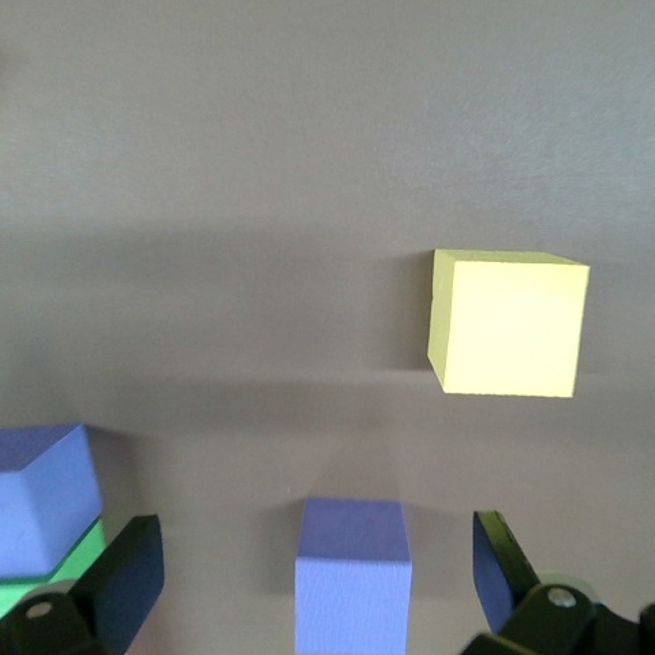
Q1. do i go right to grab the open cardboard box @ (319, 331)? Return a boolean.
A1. I can't spot any open cardboard box.

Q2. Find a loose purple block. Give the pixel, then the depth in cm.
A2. (352, 580), 27.5cm

